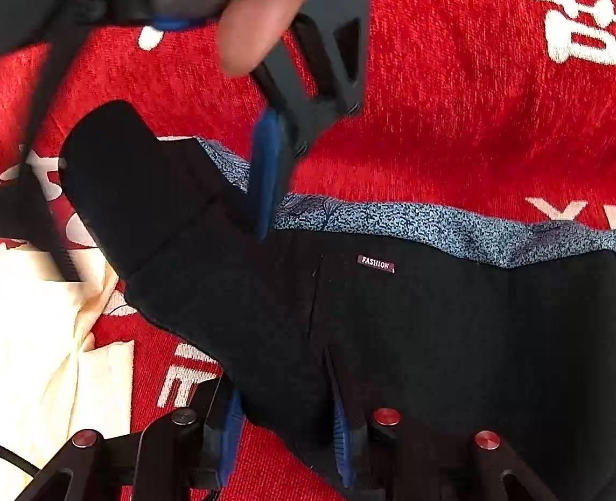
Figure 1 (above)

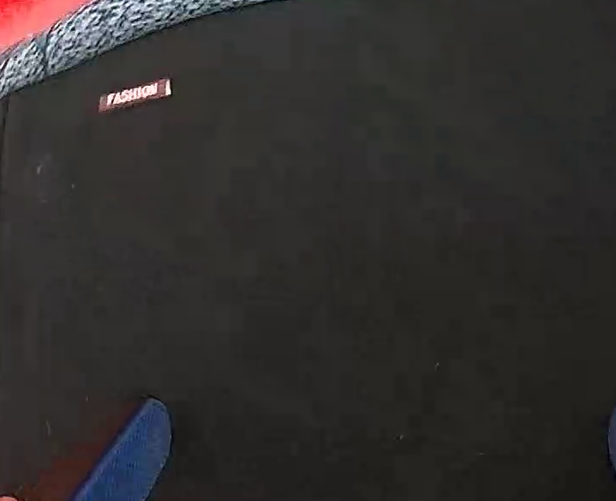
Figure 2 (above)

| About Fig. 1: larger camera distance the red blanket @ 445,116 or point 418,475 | the red blanket @ 445,116 |
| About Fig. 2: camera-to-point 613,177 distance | 10.7 centimetres |
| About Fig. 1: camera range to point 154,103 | 27.2 centimetres |
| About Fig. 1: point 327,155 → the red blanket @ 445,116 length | 10.8 centimetres |
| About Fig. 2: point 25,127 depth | 16.9 centimetres |
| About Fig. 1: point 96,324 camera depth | 21.4 centimetres |
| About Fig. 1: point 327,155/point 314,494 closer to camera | point 314,494 |
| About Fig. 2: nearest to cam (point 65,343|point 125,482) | point 125,482 |
